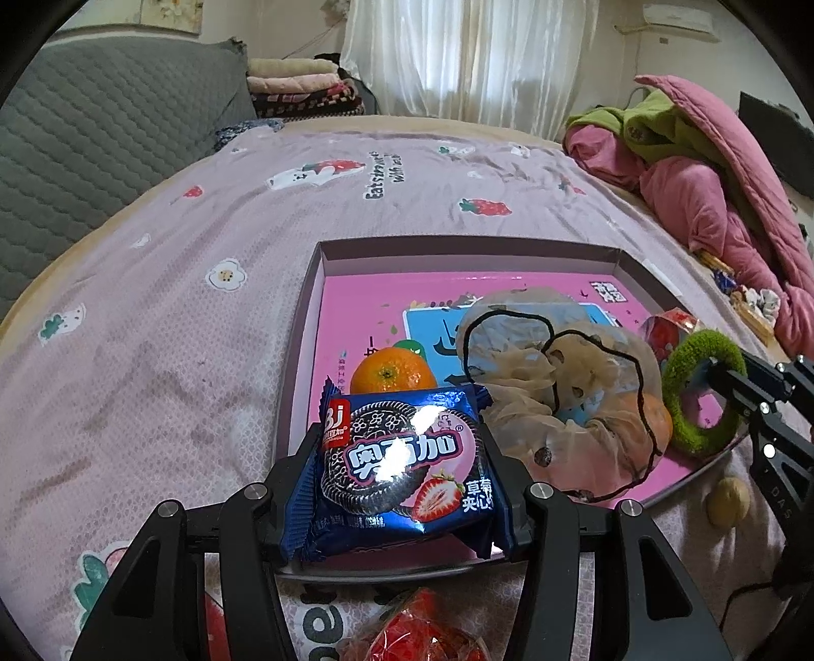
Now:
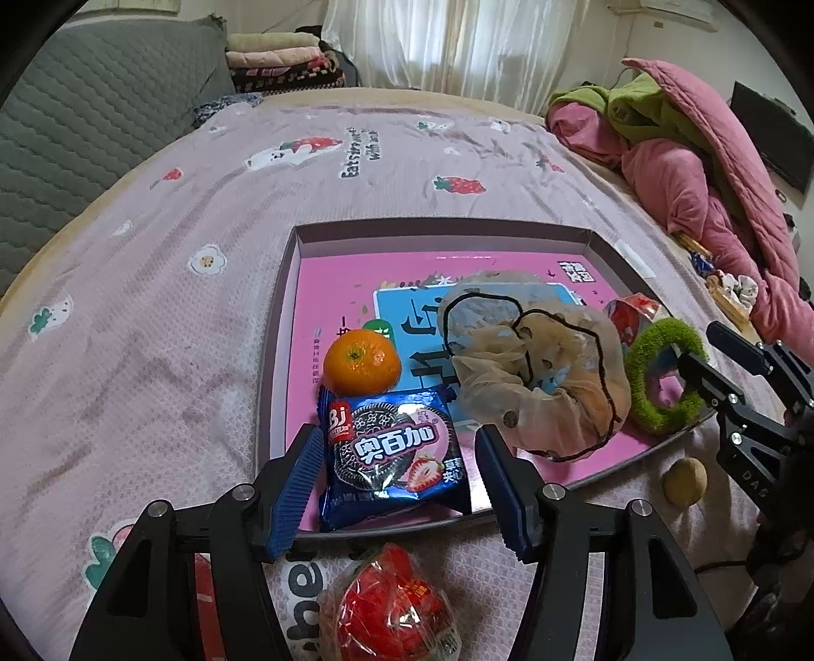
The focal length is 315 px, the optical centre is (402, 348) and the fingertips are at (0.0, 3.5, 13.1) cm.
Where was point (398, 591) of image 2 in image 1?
[431, 643]
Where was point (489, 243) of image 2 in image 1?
[519, 263]
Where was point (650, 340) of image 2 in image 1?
[682, 360]
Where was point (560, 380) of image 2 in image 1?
[593, 410]
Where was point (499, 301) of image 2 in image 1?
[527, 320]
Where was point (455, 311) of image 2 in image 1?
[478, 331]
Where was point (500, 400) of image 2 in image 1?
[529, 434]
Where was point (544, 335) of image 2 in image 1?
[574, 360]
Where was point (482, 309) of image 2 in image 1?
[508, 330]
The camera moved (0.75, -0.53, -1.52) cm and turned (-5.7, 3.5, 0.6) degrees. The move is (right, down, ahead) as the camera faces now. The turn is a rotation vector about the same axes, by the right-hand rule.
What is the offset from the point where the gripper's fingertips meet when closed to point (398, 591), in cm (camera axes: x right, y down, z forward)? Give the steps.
Match in image 1: (431, 643)
Lens distortion: too large to triangulate
Estimated depth ≈ 8.1 cm
Right of the camera ≈ -0.1 cm
Down from the camera ≈ 8.0 cm
From the fingertips = (right, down, depth) - fingertips = (-0.1, 8.0, 8.1) - (0.0, 3.5, 13.1) = (-0.1, 4.5, -5.0) cm
Is that point where the fingertips would close? no
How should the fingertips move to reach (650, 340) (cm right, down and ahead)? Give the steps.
Match in image 1: (682, 360)
Lens distortion: too large to triangulate
Estimated depth ≈ 14.1 cm
Right of the camera ≈ 14.5 cm
Down from the camera ≈ -0.5 cm
From the fingertips = (right, down, depth) - fingertips = (14.5, -0.5, 14.1) - (0.0, 3.5, 13.1) = (14.5, -4.0, 1.0) cm
Is that point where the fingertips would close? no
